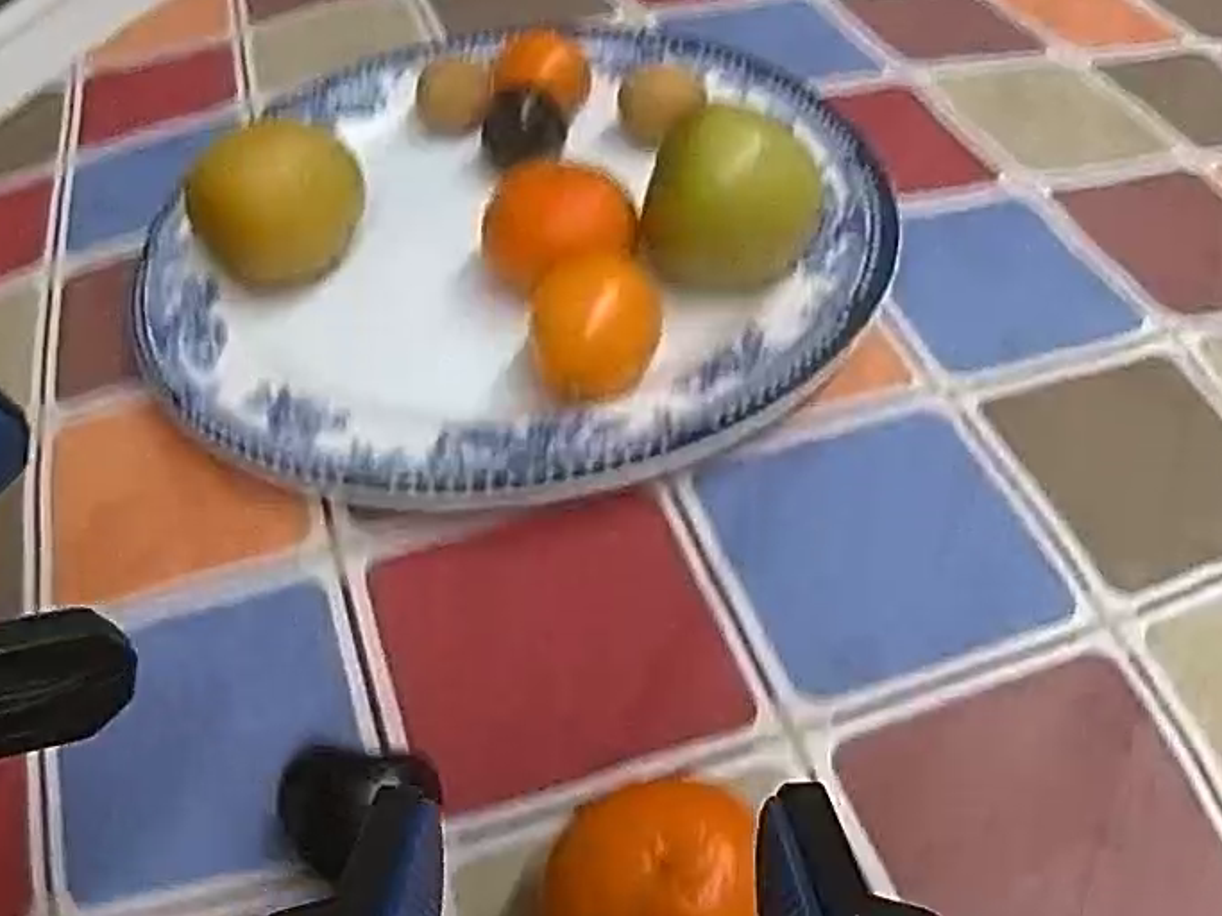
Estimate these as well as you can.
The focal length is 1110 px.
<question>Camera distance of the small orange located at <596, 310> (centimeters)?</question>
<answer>Approx. 25.3 cm</answer>
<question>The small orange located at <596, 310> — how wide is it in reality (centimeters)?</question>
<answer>Approx. 3.0 cm</answer>
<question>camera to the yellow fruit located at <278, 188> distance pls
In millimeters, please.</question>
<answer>Approx. 278 mm</answer>
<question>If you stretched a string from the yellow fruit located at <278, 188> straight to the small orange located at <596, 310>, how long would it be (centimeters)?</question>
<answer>Approx. 9.8 cm</answer>
